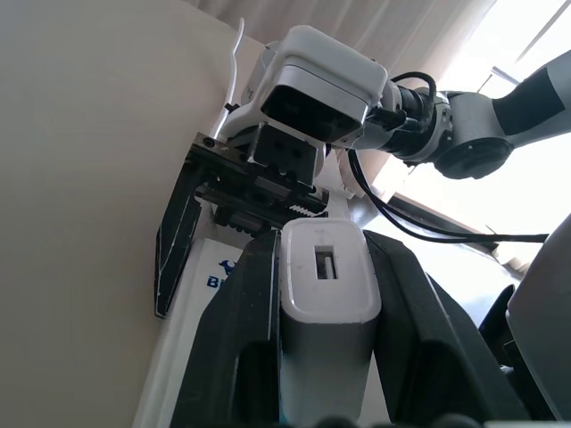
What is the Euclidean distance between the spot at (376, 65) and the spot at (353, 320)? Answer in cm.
about 11.3 centimetres

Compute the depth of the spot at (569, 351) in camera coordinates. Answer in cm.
about 20.6 centimetres

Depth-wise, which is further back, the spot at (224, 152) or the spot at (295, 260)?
the spot at (224, 152)

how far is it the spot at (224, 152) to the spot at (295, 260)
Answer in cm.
about 10.6 centimetres

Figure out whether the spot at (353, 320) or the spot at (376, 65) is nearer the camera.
the spot at (353, 320)

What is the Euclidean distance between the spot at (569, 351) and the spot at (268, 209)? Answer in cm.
about 19.8 centimetres

